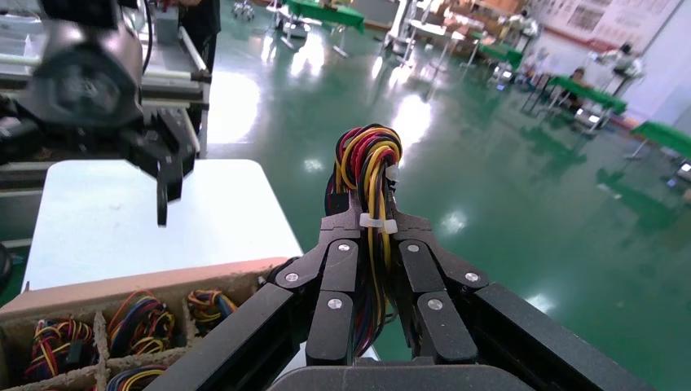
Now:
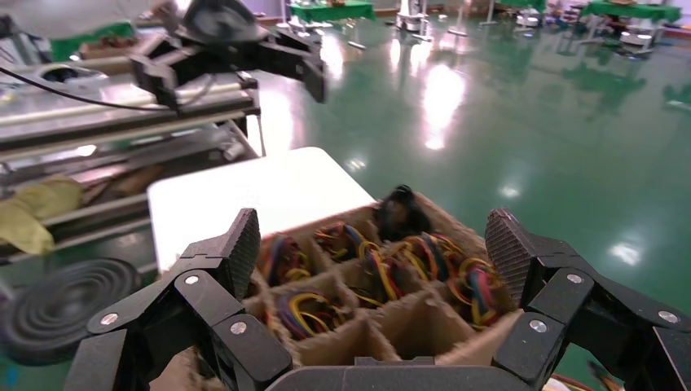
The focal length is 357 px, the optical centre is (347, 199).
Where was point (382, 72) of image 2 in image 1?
[358, 86]
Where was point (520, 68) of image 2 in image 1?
[485, 117]
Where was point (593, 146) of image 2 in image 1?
[528, 209]
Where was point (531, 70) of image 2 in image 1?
[495, 120]
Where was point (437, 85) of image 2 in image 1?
[405, 114]
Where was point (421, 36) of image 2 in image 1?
[404, 60]
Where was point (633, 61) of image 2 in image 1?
[580, 138]
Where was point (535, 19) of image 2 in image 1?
[509, 75]
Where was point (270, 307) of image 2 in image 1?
[99, 385]
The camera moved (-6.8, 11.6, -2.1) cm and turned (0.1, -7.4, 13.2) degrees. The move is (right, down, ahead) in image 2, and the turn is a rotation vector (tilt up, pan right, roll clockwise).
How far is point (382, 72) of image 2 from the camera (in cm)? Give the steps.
Same point in image 1: (358, 86)
Lens distortion: small
Corrected for the turn = (358, 86) rotated by (-0.1, 7.4, -13.2) degrees = (378, 81)
Disparity in y = 81 - 72 = 9 px, too small to triangulate
Depth: about 412.4 cm
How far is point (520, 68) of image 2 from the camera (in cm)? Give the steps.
Same point in image 1: (485, 117)
Lens distortion: small
Corrected for the turn = (485, 117) rotated by (-0.1, 7.4, -13.2) degrees = (516, 76)
Disparity in y = 76 - 68 = 8 px, too small to triangulate
Depth: about 423.2 cm
